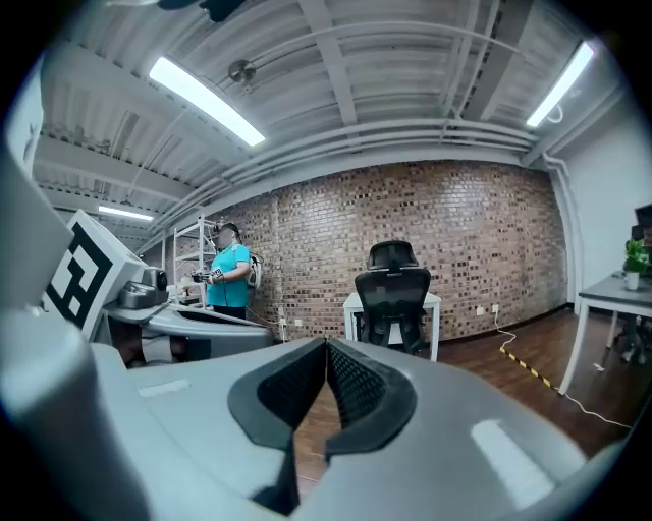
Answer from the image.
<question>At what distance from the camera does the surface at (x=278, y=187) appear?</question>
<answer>2.14 metres</answer>
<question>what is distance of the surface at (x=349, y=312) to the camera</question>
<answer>1.24 metres</answer>
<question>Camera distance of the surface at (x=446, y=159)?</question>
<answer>1.51 metres</answer>
